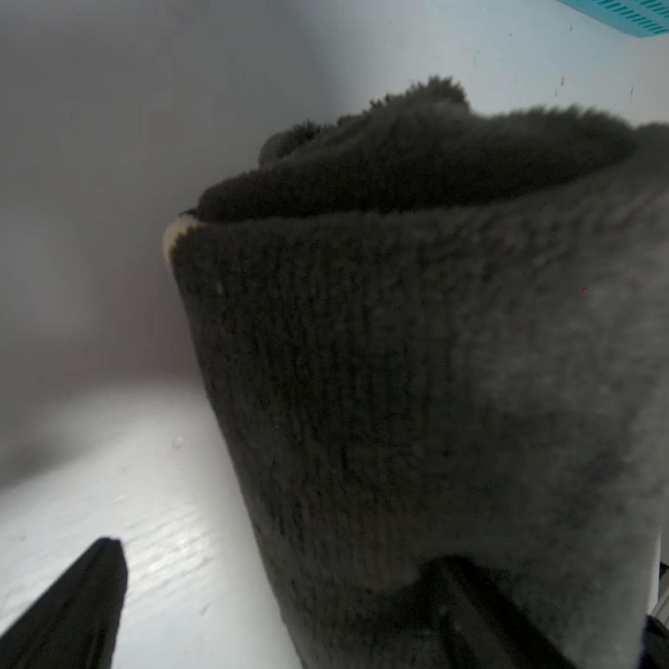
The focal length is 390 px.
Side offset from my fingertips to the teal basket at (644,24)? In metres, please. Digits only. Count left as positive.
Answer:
-0.258
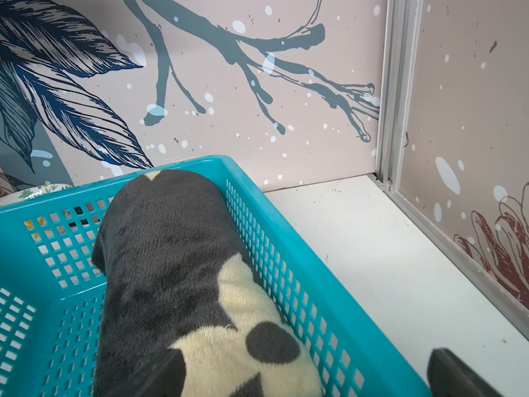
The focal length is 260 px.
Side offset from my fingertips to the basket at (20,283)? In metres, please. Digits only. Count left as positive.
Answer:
0.298
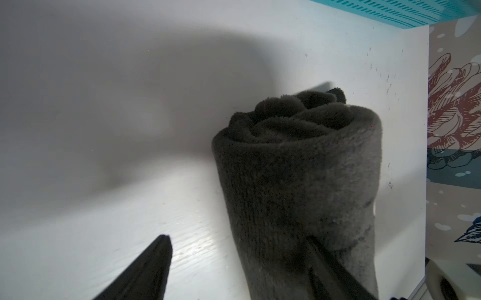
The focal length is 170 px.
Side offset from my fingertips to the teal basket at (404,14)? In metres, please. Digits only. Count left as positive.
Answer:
-0.237
